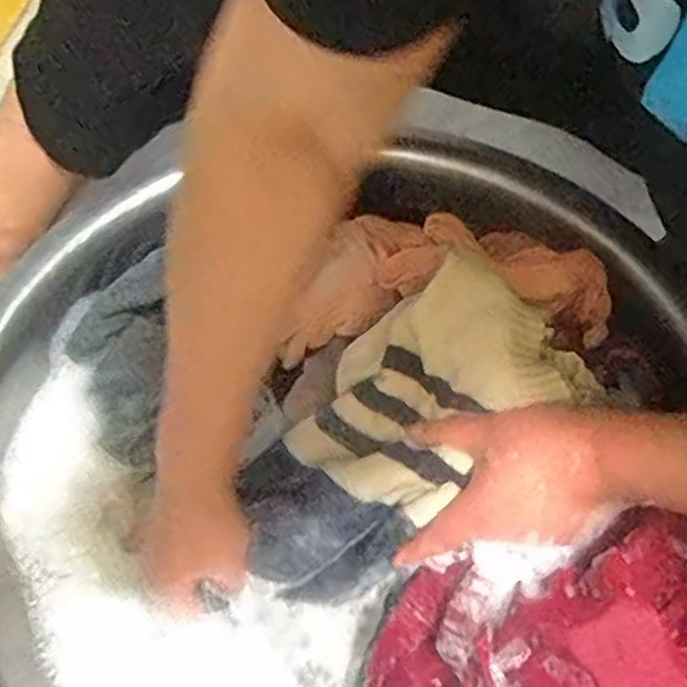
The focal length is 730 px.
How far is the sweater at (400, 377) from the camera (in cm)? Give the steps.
Opposite edges: (249, 568), (544, 316)
Actual size ~ 26.4 cm
Size in pixels = sqrt((544 - 249)**2 + (568 - 316)**2) = 388 px
Distance = focal length * actual size / size in pixels = 730 * 26.4 / 388 = 49.7 cm
